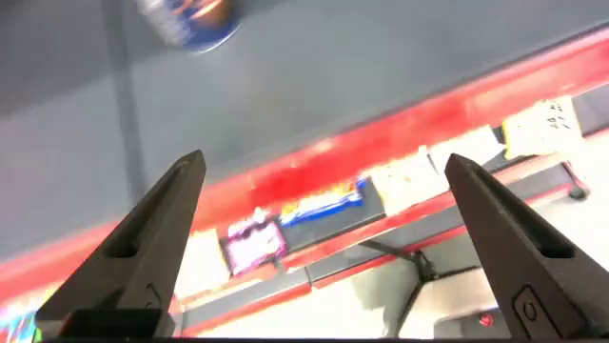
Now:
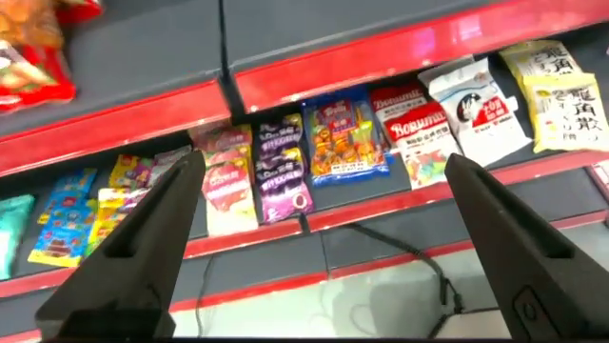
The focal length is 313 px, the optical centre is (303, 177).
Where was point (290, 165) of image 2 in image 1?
hidden
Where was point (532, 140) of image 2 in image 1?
[504, 147]
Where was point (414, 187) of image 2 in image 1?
[388, 212]
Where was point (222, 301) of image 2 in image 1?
[203, 330]
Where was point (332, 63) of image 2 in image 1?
[281, 180]
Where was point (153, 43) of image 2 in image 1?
[43, 161]
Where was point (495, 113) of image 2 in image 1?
hidden
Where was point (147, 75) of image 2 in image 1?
[41, 218]
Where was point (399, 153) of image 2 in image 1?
[369, 177]
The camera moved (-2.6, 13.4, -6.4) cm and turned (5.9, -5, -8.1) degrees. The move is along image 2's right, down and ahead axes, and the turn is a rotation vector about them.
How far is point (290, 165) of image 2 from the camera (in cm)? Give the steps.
Same point in image 1: hidden, so can't triangulate
Depth by eye ≈ 68.4 cm
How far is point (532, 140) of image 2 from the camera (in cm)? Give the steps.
Same point in image 1: (504, 147)
Lens distortion: small
Without the rotation = (504, 147) rotated by (-5.9, 5, 8.1) degrees = (545, 211)
Shift in y = 211 − 140 = 71 px
Pixels from centre = 211 − 177 = 34 px
Depth = (focal length × move down − pixels from centre × move ahead) / shift = (313 × 13.4 − 34 × (-6.4)) / 71 = (4194.2 − (-217.6)) / 71 = 4411.8 / 71 = 62.1 cm
